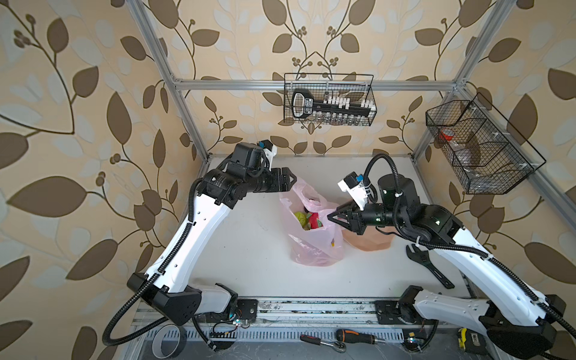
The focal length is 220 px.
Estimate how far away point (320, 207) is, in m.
0.680
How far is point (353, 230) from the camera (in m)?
0.561
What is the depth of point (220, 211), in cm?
43.3
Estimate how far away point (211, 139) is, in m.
1.173
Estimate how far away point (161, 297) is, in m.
0.375
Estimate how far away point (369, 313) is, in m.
0.762
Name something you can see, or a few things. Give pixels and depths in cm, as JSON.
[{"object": "orange black screwdriver", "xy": [343, 334], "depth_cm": 68.7}, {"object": "black adjustable wrench", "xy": [416, 256], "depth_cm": 86.8}]
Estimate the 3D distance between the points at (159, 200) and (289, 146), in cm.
66.7
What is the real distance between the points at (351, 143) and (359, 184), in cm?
69.3
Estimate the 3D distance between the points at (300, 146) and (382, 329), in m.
0.874
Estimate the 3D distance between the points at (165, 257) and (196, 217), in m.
0.087
